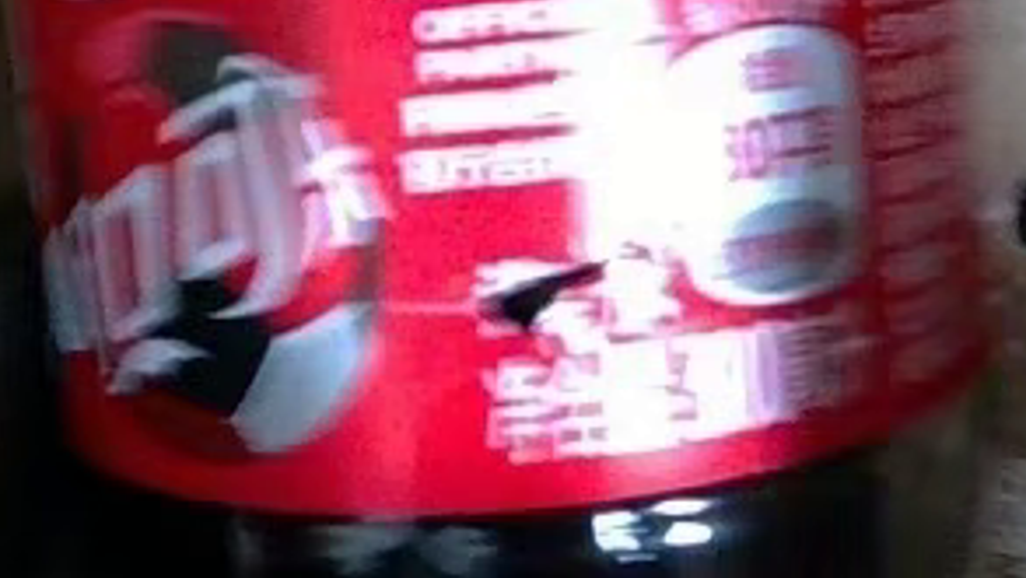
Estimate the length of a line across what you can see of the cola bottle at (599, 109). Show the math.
True size ≈ 5.4 cm
Edges: (30, 153), (952, 83)
Size in the image = √((952 − 30)² + (153 − 83)²) = 925 px
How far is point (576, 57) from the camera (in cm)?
6.9
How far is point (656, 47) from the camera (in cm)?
7.0
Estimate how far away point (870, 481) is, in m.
0.08
